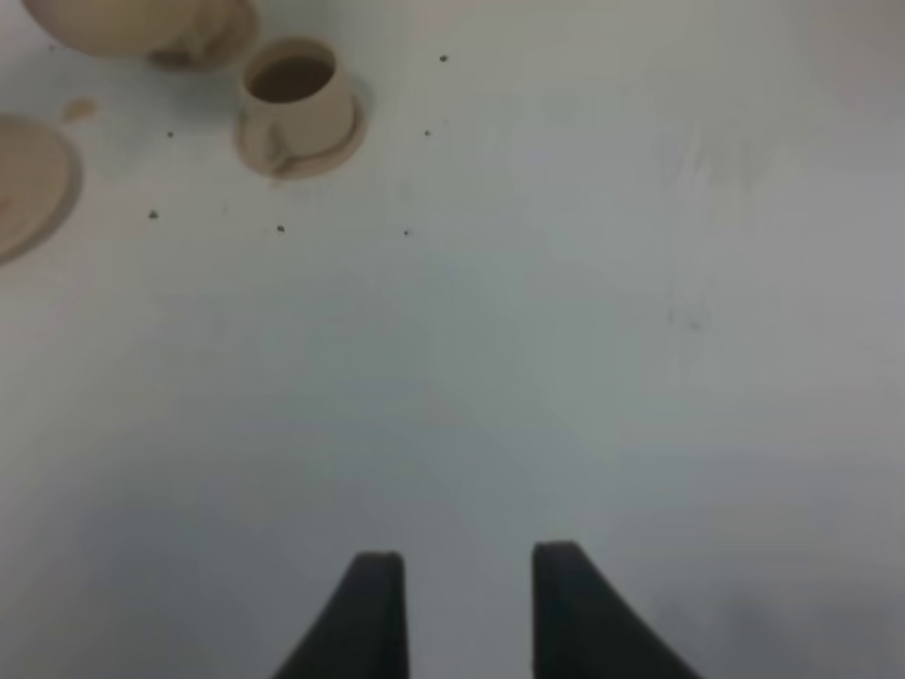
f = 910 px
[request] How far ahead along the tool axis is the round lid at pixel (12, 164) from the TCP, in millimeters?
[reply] Around 387 millimeters to go.
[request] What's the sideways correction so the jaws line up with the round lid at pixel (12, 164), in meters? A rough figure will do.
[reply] Around 0.21 meters left.
